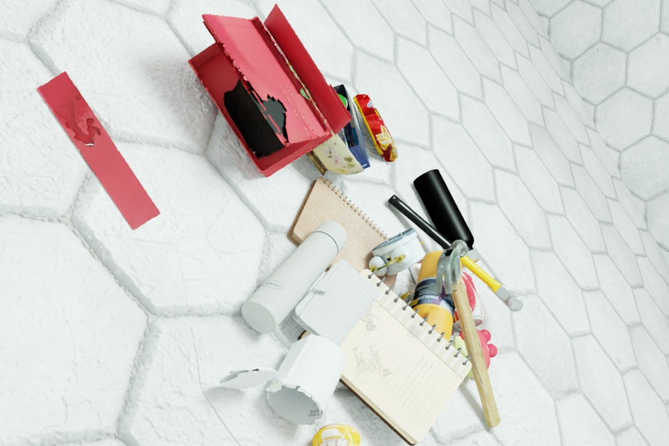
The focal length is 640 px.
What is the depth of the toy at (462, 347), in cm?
118.2
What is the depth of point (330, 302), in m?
0.884
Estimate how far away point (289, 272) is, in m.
0.884
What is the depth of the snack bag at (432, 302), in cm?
118.8
